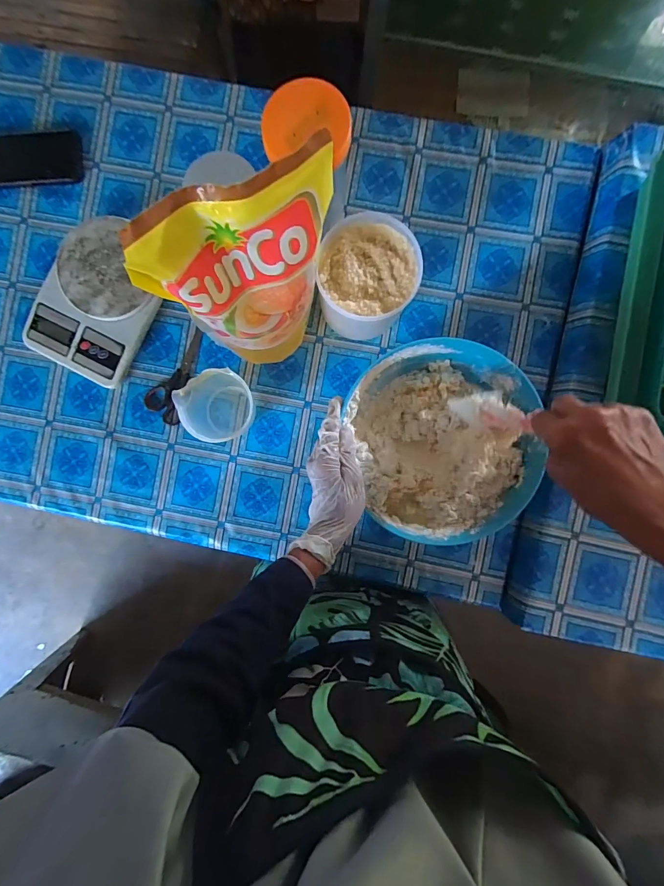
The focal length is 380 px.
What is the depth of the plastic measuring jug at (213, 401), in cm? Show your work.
Endpoints: (173, 403), (254, 403)
True size ≈ 11.2 cm
Size in the image = 254 - 173 = 81 px
Depth = focal length * true size / size in the image = 380 * 11.2 / 81 = 52.5 cm
